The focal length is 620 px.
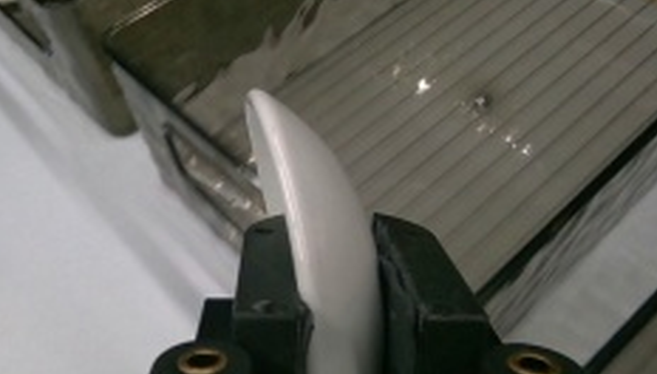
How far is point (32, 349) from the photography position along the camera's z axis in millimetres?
219

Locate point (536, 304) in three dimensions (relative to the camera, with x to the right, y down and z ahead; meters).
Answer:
(0.073, 0.042, 0.223)

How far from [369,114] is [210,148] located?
0.391 feet

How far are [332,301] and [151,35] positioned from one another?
0.176m

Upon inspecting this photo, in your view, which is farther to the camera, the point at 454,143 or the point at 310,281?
the point at 454,143

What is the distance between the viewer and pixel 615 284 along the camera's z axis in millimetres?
227

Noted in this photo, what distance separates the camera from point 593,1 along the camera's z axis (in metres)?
0.320

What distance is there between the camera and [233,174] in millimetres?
175

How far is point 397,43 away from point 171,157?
139 millimetres

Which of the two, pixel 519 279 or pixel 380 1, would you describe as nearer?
pixel 519 279

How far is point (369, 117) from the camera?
0.920 feet

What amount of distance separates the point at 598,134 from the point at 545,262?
0.116 metres

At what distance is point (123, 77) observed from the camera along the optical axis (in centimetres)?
20.3

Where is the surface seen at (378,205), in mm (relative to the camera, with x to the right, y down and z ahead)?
(19, 8, 252)

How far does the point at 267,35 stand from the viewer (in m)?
0.274

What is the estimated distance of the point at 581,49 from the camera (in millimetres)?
300

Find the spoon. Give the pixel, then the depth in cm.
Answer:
(321, 230), 8.7 cm

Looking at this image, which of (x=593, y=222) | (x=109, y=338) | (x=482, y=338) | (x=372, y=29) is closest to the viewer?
(x=482, y=338)
